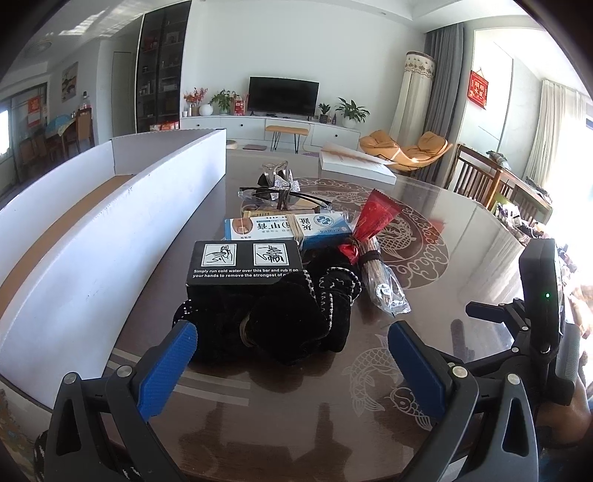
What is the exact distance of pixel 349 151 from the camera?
569 millimetres

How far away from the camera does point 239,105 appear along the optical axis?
2.420m

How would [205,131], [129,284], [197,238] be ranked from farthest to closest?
[205,131] → [197,238] → [129,284]

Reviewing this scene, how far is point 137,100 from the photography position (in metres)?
2.228

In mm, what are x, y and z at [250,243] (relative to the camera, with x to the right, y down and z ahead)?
(-38, -13, 219)

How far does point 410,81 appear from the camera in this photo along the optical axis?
191.4 cm

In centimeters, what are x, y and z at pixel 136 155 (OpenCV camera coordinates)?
(-35.4, -23.4, 39.9)

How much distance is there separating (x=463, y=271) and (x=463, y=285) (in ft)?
0.130

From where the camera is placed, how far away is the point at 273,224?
253mm

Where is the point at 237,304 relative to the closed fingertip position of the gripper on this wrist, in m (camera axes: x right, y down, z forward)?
(-0.038, 0.000, 0.031)

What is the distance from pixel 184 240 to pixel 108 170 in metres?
0.373

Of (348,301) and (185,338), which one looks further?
(348,301)

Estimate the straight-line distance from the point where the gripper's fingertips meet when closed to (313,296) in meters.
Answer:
0.023

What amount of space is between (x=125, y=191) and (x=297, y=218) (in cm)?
18.8

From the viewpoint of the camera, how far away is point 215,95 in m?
2.403

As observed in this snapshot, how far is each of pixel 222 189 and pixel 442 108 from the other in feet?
9.377

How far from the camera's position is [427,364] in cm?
7.0

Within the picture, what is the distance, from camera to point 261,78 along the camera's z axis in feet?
7.384

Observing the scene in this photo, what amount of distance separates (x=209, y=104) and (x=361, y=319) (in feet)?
10.854

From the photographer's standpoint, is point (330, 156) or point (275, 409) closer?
point (275, 409)

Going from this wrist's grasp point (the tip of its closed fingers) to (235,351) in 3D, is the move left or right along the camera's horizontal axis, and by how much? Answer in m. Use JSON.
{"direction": "left", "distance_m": 0.039}

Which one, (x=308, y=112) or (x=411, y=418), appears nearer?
(x=411, y=418)

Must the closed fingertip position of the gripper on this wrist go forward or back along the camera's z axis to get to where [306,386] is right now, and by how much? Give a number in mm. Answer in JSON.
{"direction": "forward", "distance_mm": 24}

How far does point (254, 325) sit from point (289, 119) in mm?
2945

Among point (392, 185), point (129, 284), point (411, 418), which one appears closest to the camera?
point (411, 418)

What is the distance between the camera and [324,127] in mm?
2534

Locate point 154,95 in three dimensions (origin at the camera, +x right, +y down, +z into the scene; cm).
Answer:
(-195.4, -234.0, 222.1)
